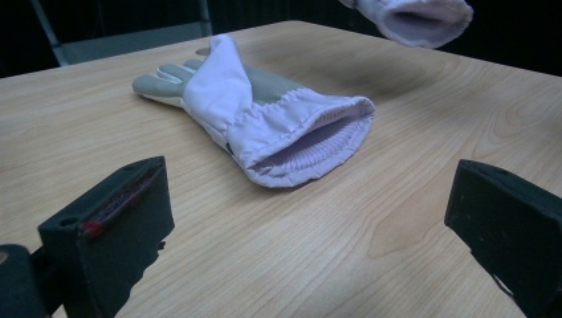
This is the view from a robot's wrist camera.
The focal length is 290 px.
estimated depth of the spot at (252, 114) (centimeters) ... 21.4
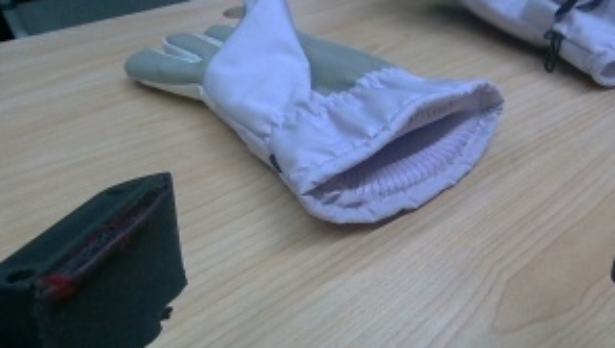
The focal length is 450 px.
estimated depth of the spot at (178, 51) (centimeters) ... 32.3
